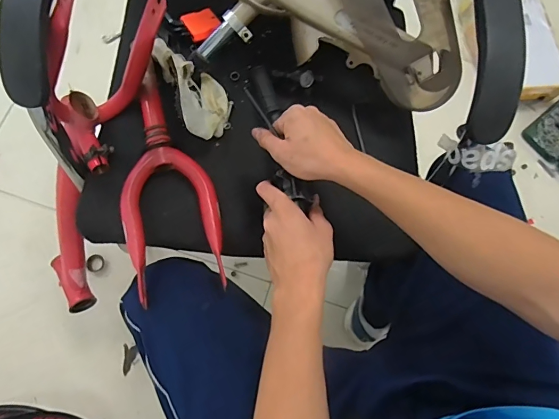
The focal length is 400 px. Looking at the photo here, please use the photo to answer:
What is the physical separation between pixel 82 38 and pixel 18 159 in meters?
0.377

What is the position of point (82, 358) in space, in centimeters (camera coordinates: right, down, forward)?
(-44.5, 33.6, 90.4)

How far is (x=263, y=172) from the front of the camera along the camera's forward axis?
58.0 centimetres

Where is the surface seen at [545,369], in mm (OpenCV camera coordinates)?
(311, 188, 494)

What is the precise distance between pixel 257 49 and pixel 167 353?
1.524 feet

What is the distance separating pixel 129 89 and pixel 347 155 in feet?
1.044

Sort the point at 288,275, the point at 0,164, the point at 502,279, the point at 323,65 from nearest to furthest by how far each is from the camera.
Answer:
the point at 502,279 → the point at 288,275 → the point at 323,65 → the point at 0,164

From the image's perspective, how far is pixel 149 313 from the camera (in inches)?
19.50

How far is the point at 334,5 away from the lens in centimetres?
50.2

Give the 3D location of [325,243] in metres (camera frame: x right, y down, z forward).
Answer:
(0.050, 0.037, 0.449)

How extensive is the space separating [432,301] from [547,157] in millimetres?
824

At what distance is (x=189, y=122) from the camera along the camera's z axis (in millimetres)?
513

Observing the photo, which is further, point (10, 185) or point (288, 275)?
point (10, 185)

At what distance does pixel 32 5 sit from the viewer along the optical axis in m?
0.385

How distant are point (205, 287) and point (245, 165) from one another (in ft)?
0.589

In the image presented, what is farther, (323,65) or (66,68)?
(66,68)

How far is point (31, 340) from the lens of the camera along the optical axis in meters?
0.896

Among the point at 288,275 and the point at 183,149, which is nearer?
the point at 288,275

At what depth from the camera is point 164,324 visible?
48.7 centimetres

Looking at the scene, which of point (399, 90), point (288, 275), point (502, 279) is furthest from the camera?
point (399, 90)

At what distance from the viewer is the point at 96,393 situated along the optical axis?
88.9cm

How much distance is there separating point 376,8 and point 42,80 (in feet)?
1.305

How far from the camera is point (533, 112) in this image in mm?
1172
